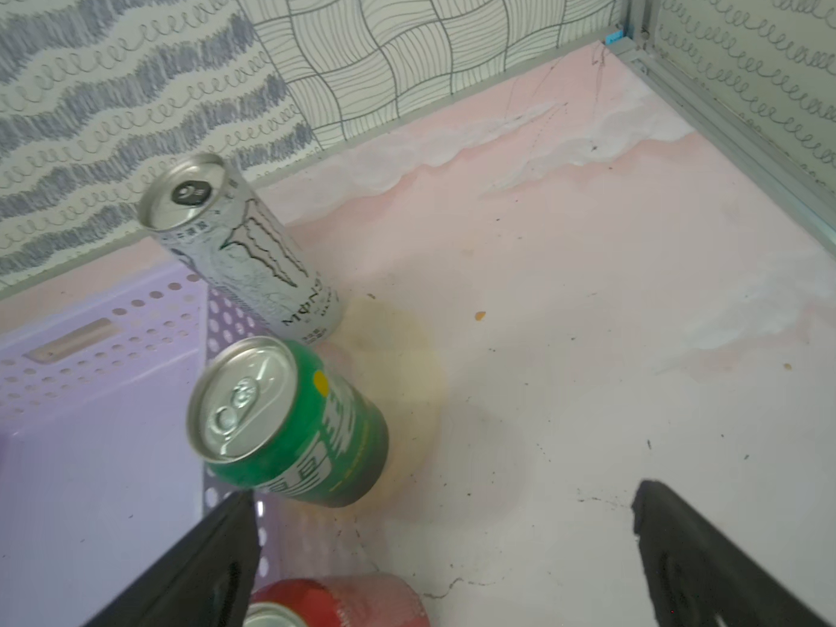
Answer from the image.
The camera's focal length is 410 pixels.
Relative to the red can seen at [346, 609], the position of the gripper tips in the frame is higher.
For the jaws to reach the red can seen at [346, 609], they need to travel 4 cm to the left, 8 cm down and 2 cm forward.
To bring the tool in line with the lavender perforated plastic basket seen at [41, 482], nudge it left.
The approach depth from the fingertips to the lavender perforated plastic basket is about 15 cm.
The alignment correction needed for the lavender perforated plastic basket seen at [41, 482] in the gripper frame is 32 cm to the left and 19 cm down.
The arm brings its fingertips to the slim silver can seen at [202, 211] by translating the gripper 13 cm to the left, 2 cm up and 14 cm forward.
